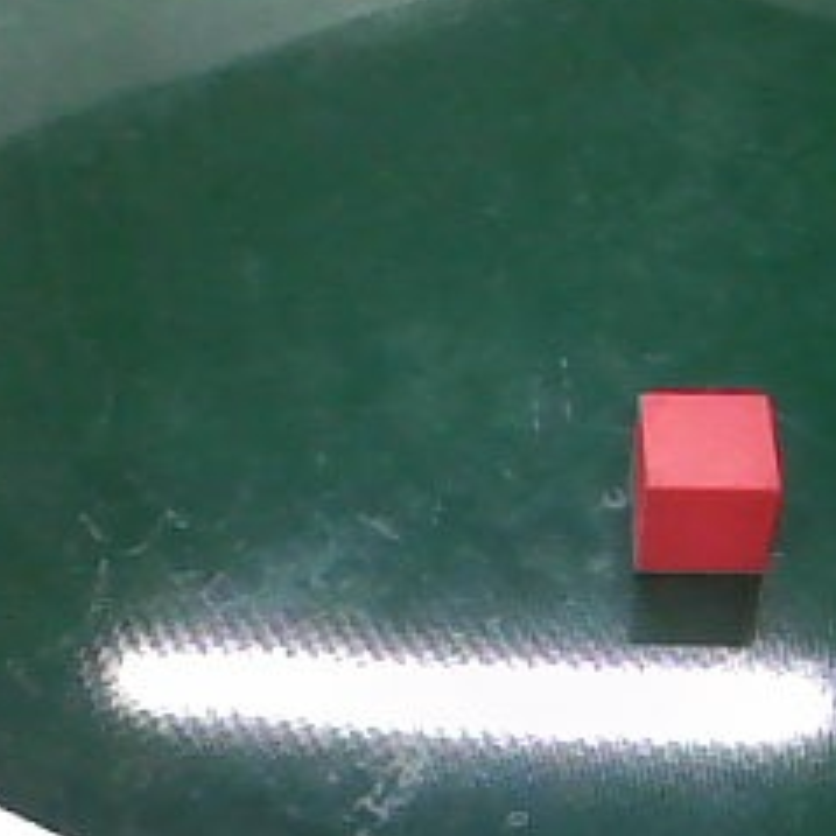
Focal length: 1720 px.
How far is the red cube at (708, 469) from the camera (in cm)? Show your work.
Physical span: about 4.7 cm
Opposite edges: (708, 393), (708, 571)
Span in the image = 571 - 393 = 178 px
Distance = focal length * physical span / span in the image = 1720 * 4.7 / 178 = 45.4 cm
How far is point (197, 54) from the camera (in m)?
0.62
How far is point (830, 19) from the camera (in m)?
0.64
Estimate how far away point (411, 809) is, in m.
0.41
